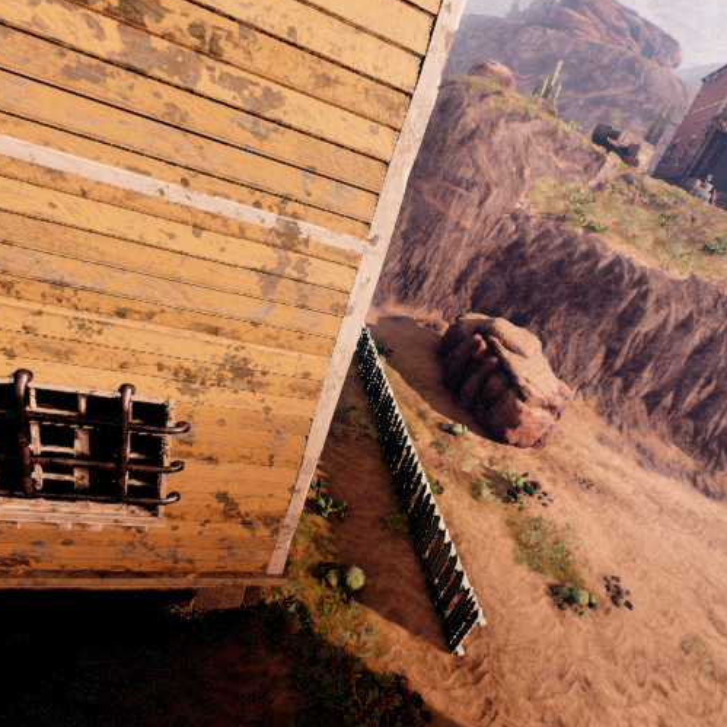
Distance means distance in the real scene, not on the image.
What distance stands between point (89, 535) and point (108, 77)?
3.98 metres

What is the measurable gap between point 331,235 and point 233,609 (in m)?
4.96

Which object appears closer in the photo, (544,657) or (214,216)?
(214,216)

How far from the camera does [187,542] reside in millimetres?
5005

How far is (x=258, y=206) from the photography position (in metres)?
3.42

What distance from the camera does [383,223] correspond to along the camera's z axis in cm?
358

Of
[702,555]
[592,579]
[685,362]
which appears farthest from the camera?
[685,362]

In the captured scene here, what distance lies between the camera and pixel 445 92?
2171 centimetres

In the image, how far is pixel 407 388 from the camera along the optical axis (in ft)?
41.1

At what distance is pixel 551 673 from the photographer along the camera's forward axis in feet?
20.7

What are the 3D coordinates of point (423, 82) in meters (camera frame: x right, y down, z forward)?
(0.40, -1.81, 3.16)

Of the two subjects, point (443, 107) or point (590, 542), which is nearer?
point (590, 542)

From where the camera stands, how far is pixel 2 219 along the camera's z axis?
3.24 metres

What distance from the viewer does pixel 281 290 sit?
3753mm

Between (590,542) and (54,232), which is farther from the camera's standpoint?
(590,542)

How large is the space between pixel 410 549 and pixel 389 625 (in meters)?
1.47

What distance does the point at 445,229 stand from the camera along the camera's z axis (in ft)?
61.6

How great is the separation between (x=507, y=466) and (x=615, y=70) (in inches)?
2347

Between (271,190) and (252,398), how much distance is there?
1757 mm

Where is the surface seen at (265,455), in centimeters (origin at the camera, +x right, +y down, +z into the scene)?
(-94, 91, 457)

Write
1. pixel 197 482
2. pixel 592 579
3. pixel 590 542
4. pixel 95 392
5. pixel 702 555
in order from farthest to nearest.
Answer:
1. pixel 702 555
2. pixel 590 542
3. pixel 592 579
4. pixel 197 482
5. pixel 95 392

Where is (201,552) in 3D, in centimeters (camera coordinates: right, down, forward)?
(-176, 209, 513)

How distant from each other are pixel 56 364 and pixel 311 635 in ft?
14.7
